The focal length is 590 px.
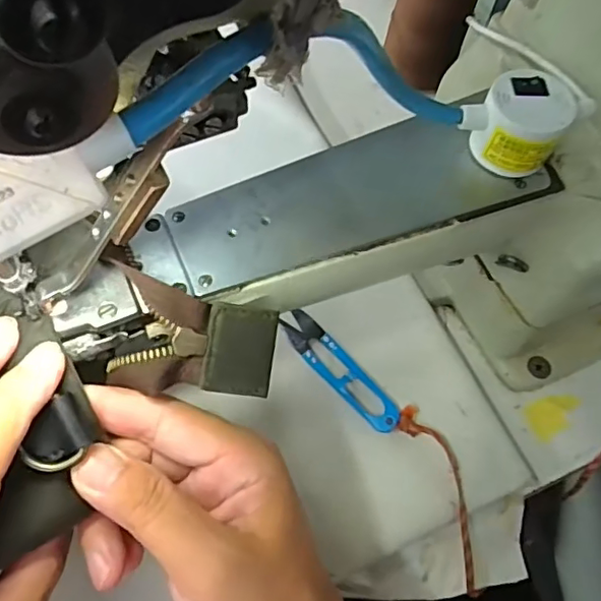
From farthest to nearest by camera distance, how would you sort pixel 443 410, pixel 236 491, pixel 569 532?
pixel 569 532 > pixel 443 410 > pixel 236 491

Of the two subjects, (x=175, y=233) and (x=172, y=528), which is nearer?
(x=172, y=528)

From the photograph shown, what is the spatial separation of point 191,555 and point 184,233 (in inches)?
4.88

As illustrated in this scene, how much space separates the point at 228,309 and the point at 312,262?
0.137ft

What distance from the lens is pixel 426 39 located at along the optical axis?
1.484ft

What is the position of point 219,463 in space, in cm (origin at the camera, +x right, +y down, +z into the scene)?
(-3.2, 6.5, 23.5)

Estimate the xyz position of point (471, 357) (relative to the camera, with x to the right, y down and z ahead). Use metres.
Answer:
(0.116, 0.039, 0.403)

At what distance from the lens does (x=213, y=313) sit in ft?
0.743

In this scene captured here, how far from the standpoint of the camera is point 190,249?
243 mm

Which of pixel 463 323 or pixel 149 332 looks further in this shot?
pixel 463 323

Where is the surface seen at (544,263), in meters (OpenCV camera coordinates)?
(0.126, -0.019, 0.307)

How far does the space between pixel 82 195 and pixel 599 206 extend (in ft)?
0.777

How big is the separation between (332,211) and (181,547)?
0.145 metres

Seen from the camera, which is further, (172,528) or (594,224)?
(594,224)

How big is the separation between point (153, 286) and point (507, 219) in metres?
0.163

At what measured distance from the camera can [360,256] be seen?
0.828 ft

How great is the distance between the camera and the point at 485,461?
0.345 m

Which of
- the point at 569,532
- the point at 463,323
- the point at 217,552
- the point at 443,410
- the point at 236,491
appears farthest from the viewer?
the point at 569,532

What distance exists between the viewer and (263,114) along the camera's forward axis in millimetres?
454

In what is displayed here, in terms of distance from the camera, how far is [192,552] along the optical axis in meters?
0.207

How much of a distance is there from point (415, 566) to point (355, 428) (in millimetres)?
85

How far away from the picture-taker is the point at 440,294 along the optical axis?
404 mm

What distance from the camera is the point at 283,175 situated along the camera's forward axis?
0.261m
